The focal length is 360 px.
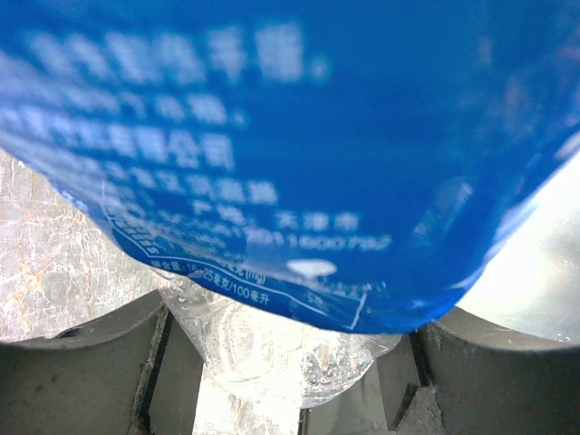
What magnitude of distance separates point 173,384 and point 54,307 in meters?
0.351

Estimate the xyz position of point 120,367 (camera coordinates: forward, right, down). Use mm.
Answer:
(70, -35, 30)

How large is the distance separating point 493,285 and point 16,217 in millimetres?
574

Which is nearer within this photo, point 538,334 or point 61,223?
point 61,223

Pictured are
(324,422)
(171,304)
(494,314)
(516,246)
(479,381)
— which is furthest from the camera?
(516,246)

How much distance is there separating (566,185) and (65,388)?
0.653 m

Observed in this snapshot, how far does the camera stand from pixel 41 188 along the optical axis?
392mm

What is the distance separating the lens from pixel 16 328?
35.4cm

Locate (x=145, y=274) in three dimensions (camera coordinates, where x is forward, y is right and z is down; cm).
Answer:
(39.0, -16.5, 6.1)

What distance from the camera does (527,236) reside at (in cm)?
49.4

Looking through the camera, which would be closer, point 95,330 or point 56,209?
point 95,330

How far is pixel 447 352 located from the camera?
72mm

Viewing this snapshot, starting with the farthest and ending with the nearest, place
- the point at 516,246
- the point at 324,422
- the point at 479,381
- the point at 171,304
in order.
1. the point at 516,246
2. the point at 324,422
3. the point at 171,304
4. the point at 479,381

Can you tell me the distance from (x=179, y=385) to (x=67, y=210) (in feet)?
1.220

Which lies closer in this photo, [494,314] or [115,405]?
[115,405]

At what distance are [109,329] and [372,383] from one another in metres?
0.383

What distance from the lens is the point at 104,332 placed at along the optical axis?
7.2 cm

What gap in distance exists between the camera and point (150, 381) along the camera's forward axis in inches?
3.31

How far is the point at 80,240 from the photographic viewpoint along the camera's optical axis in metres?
0.386

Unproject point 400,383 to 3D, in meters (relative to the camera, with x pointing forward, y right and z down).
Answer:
(0.095, 0.028, 0.044)

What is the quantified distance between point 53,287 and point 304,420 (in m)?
0.302

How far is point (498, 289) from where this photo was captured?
0.461m

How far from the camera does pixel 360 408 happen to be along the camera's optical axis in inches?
15.37
